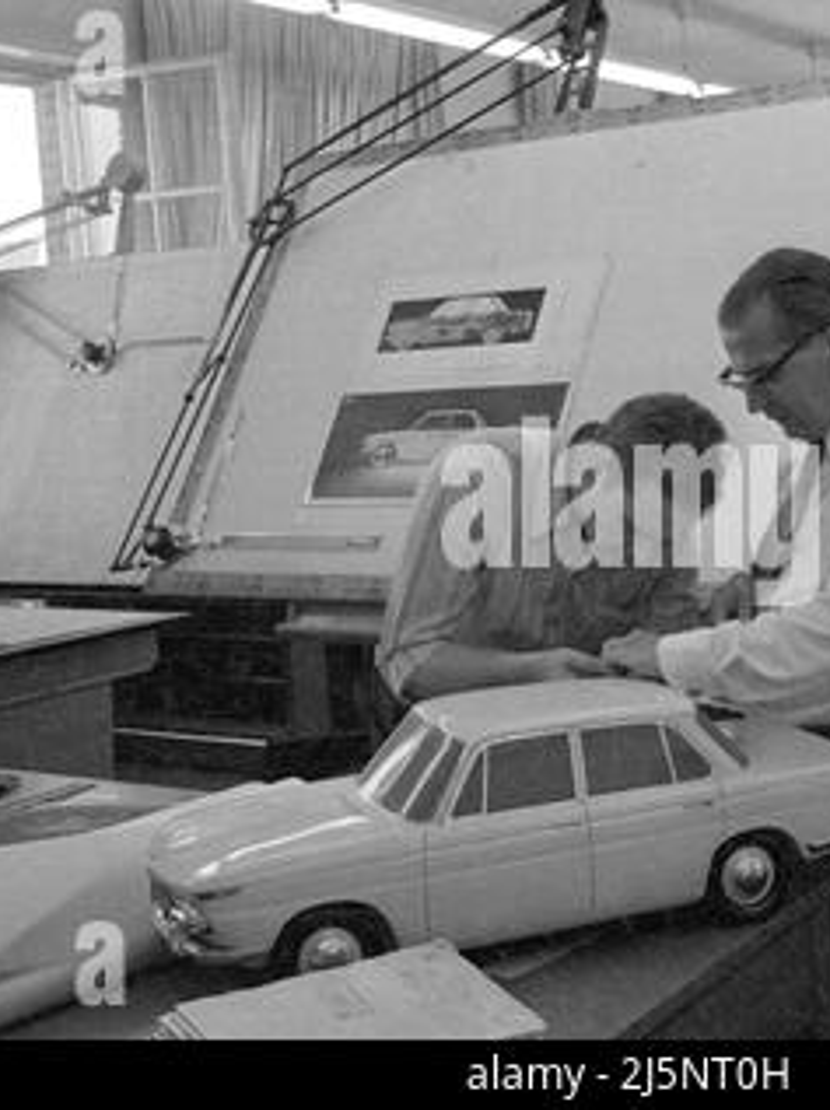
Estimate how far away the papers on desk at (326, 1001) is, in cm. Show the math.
Endpoints: (157, 1022), (545, 1022)
Actual size ≈ 21.3 cm
Apparent size = 545 - 157 = 388 px
Focal length ≈ 1560 px
Distance from the camera = focal length * actual size / apparent size = 1560 * 21.3 / 388 = 85.6 cm
